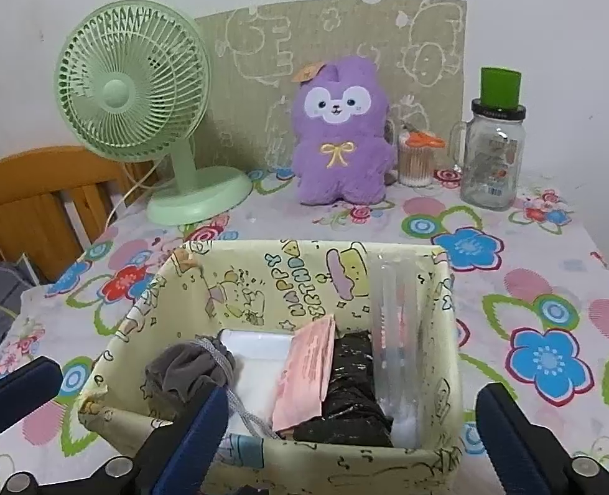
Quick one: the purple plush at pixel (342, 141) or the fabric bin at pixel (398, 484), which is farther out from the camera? The purple plush.
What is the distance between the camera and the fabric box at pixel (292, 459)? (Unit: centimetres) 13.8 cm.
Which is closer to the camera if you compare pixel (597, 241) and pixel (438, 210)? Pixel (438, 210).
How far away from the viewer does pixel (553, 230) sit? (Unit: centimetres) 41.5 cm.
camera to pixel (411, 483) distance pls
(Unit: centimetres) 13.5 cm.
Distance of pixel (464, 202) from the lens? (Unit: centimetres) 49.0 cm.
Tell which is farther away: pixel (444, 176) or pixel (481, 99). Pixel (444, 176).
